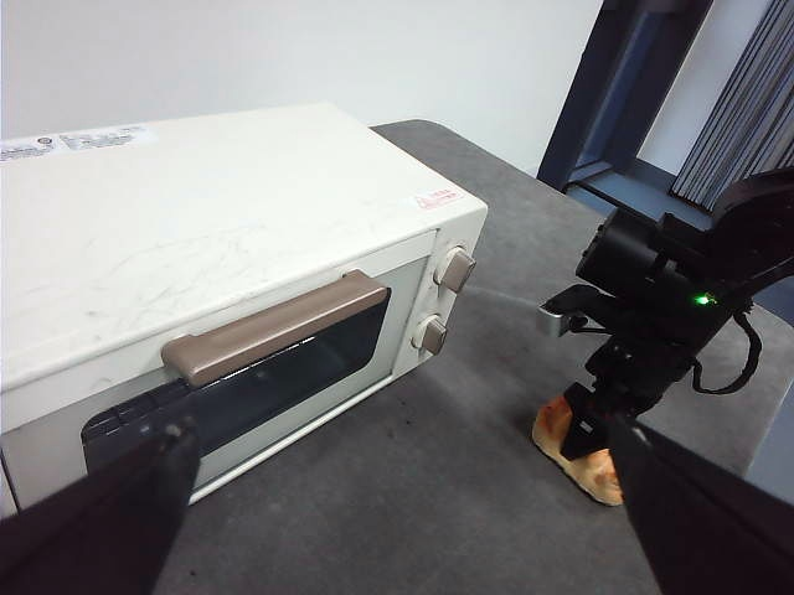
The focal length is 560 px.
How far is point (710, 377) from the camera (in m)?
0.702
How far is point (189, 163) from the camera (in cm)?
39.7
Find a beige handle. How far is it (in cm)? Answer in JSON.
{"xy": [207, 356], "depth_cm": 27.8}
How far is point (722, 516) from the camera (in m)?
0.081
